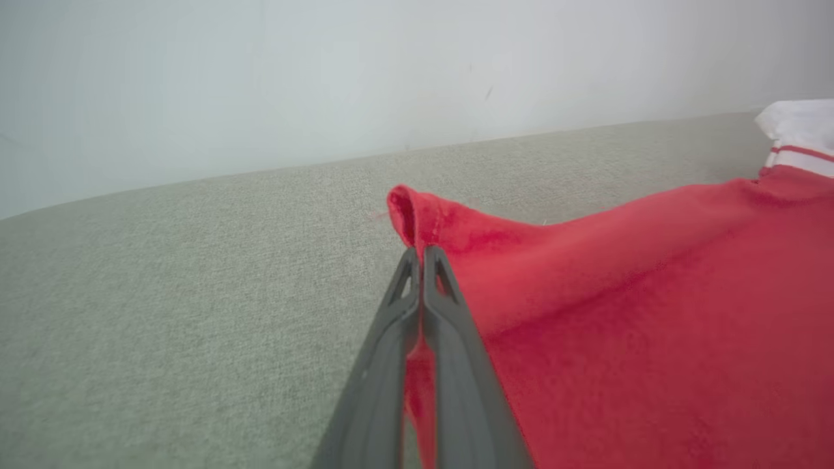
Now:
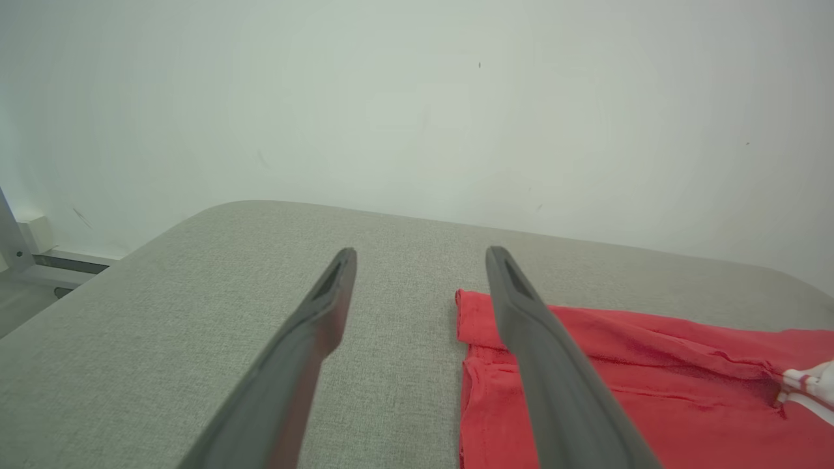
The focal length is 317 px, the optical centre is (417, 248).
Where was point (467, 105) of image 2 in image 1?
out of view
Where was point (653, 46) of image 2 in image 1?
out of view
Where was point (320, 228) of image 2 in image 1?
[87, 262]
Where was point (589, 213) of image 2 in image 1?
[557, 86]
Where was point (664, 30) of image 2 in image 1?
out of view
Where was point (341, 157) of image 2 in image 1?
[142, 86]
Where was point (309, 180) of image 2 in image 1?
[109, 141]
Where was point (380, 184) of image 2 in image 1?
[233, 115]
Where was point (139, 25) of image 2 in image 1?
out of view
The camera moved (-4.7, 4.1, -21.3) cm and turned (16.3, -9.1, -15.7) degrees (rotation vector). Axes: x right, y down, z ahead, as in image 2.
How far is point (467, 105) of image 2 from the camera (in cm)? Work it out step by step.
Same point in image 1: out of view, so can't triangulate
Estimated depth: about 59.0 cm
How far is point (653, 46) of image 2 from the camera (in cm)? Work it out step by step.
Same point in image 1: out of view, so can't triangulate
Estimated depth: about 53.6 cm
